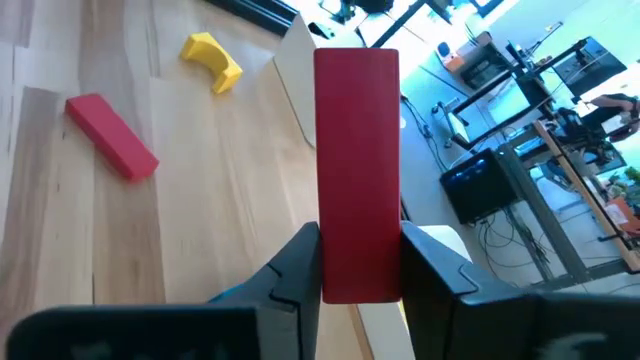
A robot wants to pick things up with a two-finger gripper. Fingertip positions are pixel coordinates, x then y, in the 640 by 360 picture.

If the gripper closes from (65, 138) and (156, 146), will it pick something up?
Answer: Yes

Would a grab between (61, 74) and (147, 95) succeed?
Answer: No

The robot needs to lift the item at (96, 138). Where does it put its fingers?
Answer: [[83, 150], [137, 131]]

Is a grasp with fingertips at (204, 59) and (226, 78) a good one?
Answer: No

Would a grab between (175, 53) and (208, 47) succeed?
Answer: Yes

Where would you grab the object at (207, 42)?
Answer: [[171, 42], [231, 97]]

